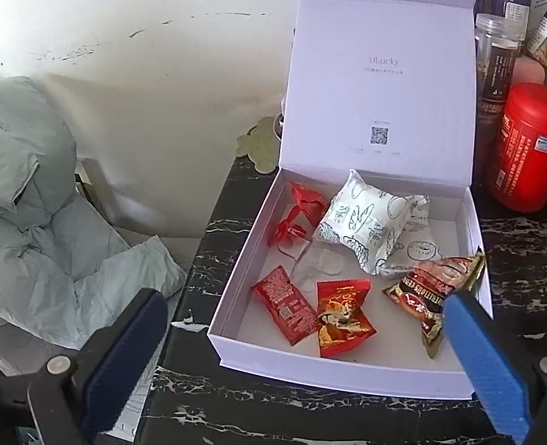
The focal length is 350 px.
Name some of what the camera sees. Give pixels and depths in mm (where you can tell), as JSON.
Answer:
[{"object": "red candy packet", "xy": [285, 305], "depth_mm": 322}, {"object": "red-and-gold sweet", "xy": [344, 319], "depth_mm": 292}, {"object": "white patterned pouch", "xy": [366, 223], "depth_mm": 305}, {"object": "lavender gift box", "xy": [464, 387]}, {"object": "brown cereal sachet", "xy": [432, 288], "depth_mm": 274}]

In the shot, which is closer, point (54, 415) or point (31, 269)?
point (54, 415)

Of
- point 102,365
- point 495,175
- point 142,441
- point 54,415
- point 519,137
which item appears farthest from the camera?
point 495,175

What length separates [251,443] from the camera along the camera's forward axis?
24.7 centimetres

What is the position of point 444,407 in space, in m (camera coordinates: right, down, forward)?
(0.140, 0.163, 0.243)

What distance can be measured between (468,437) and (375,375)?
0.108 meters

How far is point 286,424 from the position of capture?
25.7 cm

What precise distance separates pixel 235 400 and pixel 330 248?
0.614 ft

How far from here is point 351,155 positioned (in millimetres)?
383

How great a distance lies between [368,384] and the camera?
25.2 centimetres

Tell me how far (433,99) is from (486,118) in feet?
0.290

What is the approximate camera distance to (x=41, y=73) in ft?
2.029

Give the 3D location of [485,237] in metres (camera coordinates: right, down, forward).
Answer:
(0.254, 0.023, 0.368)

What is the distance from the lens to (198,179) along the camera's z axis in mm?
754

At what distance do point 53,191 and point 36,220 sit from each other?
80 mm

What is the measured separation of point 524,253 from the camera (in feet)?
1.113

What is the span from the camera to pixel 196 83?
594mm

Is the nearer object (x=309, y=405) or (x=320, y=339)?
(x=309, y=405)
